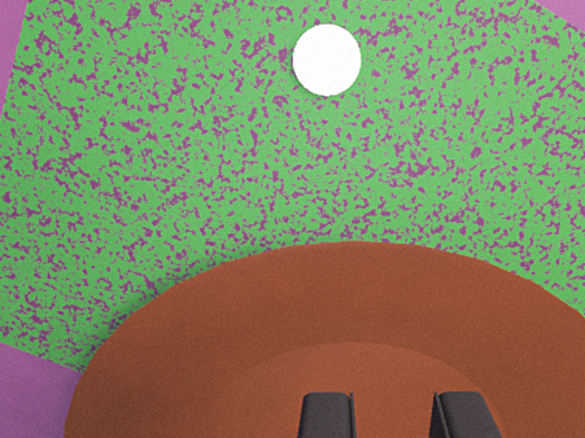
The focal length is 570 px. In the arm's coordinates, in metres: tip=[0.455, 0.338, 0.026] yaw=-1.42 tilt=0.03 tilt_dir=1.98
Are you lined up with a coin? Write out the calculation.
Coin: at (327, 58)
Where the gripper would land: (364, 205)
Error right in the image ≈ -0.014 m
Error up in the image ≈ 0.051 m
Image right, in the arm's axes = (cos(yaw), sin(yaw)) = (cos(-1.42), sin(-1.42)) = (0.150, -0.989)
Image up, in the arm's axes = (-sin(yaw), cos(yaw)) = (0.989, 0.150)
Move = error right × image right + error up × image up = -0.014 × (0.150, -0.989) + 0.051 × (0.989, 0.150) = (0.048, 0.021) m
New position = tip + move = (0.455, 0.338) + (0.048, 0.021) = (0.503, 0.359) m
Length of the move = √(0.048² + 0.021²) = 0.052 m
Lined up (within 0.02 m)? 0.052 ≥ 0.02, so no
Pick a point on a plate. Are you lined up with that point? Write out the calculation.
Plate: at (372, 331)
Where the gripper would land: (364, 205)
Error right in the image ≈ 0.005 m
Error up in the image ≈ -0.050 m
Image right, in the arm's axes = (cos(yaw), sin(yaw)) = (cos(-1.42), sin(-1.42)) = (0.150, -0.989)
Image up, in the arm's axes = (-sin(yaw), cos(yaw)) = (0.989, 0.150)
Move = error right × image right + error up × image up = 0.005 × (0.150, -0.989) + (-0.050) × (0.989, 0.150) = (-0.049, -0.012) m
New position = tip + move = (0.455, 0.338) + (-0.049, -0.012) = (0.406, 0.326) m
Length of the move = √((-0.049)² + (-0.012)²) = 0.050 m
Lined up (within 0.02 m)? 0.050 ≥ 0.02, so no
